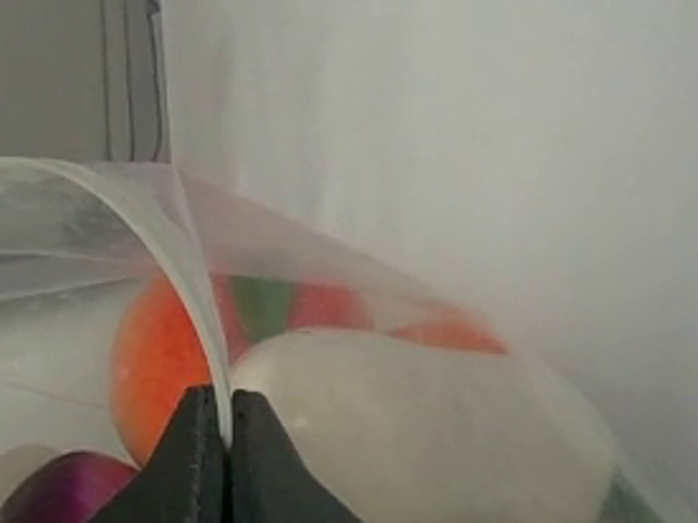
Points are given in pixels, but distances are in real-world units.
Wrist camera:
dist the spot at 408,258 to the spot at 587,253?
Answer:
7.0 centimeters
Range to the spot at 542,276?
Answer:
40.0 centimeters
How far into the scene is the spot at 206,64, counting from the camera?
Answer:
48.9 centimeters
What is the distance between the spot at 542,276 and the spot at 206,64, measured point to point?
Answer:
20.0 centimeters
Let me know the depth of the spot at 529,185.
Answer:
42.0 centimeters
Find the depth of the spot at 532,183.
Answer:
42.0 centimeters
